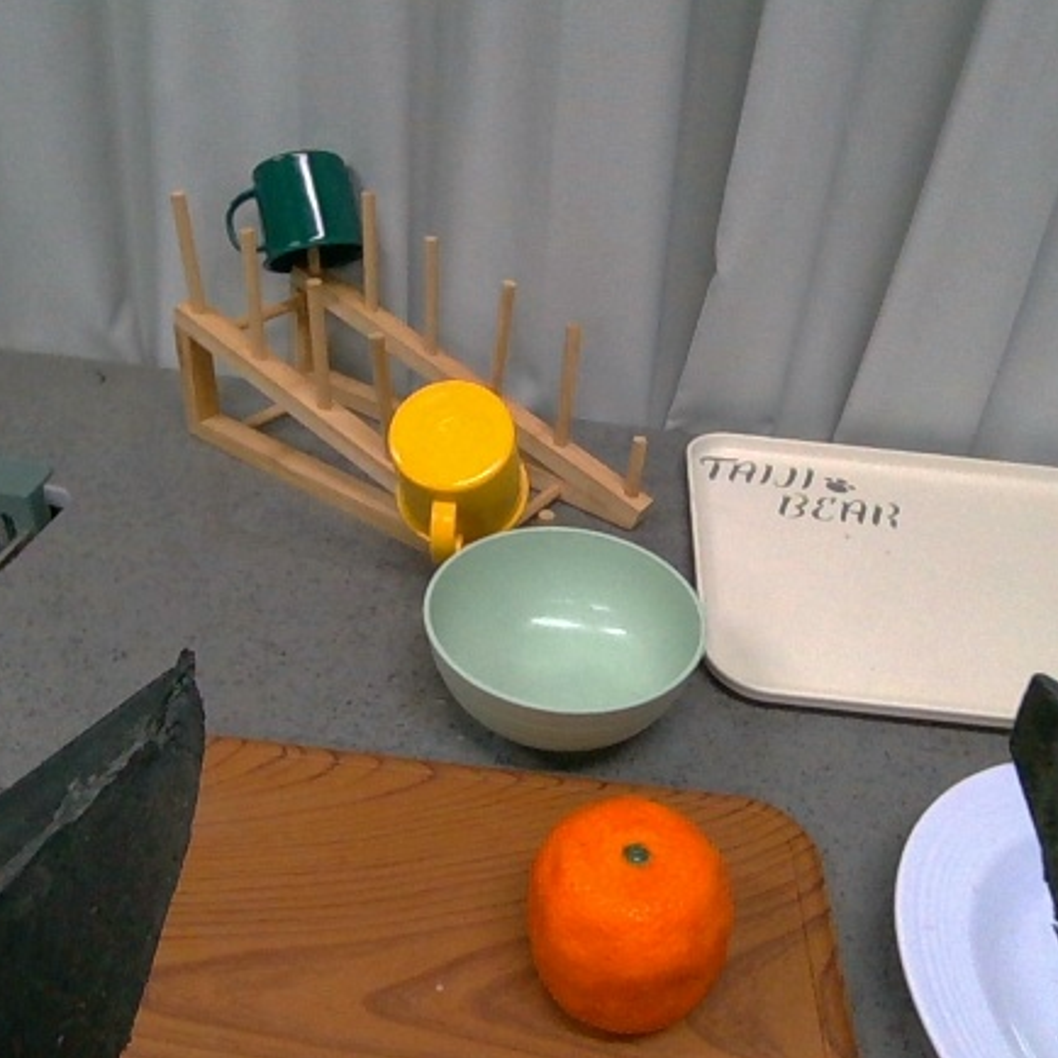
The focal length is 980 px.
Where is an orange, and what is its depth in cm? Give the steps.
Pixel: (627, 883)
Opposite edges: (630, 795), (630, 1032)
Size in the image = 1032 − 795 = 237 px
Physical size ≈ 7.8 cm
Distance from the camera = focal length × physical size ÷ size in the image = 980 × 7.8 ÷ 237 = 32.3 cm
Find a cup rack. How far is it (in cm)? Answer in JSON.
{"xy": [244, 342], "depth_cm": 63.9}
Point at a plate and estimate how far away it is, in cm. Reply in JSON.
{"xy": [1008, 1017], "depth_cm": 35.5}
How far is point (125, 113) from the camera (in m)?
0.710
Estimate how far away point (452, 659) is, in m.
0.478
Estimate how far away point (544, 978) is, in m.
0.339
